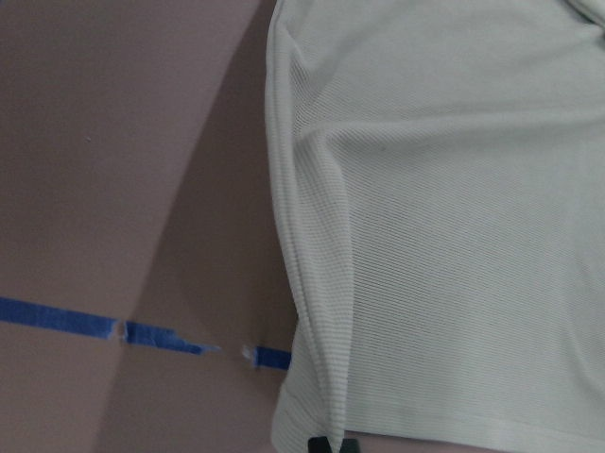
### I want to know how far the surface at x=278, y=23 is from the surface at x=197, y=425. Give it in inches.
From the surface at x=278, y=23 to the surface at x=197, y=425 it is 8.7in.

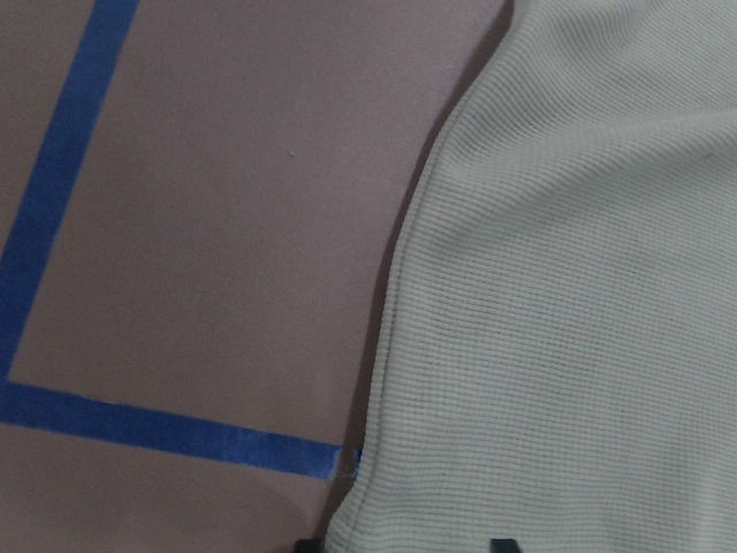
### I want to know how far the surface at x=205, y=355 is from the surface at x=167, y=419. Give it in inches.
From the surface at x=205, y=355 to the surface at x=167, y=419 it is 0.8in.

